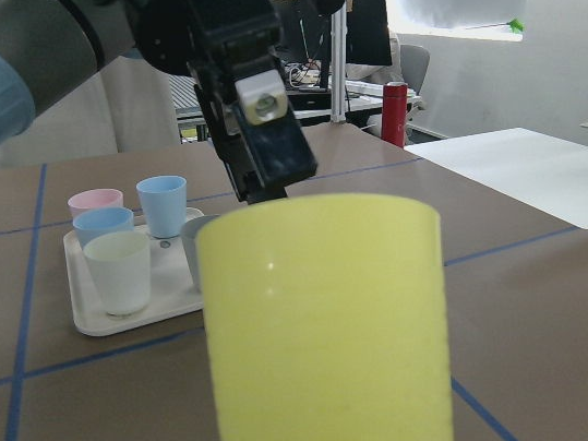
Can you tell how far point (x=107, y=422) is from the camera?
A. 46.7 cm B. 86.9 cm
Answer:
A
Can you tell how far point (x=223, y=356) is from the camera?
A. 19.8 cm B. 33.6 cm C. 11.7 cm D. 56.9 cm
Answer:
C
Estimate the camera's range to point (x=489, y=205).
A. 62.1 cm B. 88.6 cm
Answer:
B
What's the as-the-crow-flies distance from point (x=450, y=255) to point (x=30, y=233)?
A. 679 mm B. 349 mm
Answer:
A
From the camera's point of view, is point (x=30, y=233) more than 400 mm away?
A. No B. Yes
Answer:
B
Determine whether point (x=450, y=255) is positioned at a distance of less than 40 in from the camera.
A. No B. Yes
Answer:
B
